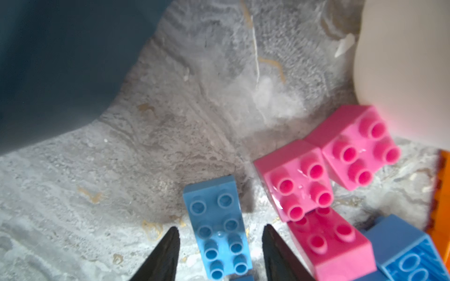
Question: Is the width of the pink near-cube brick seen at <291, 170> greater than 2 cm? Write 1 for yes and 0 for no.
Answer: 1

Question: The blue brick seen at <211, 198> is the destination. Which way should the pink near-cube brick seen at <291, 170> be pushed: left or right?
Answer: left

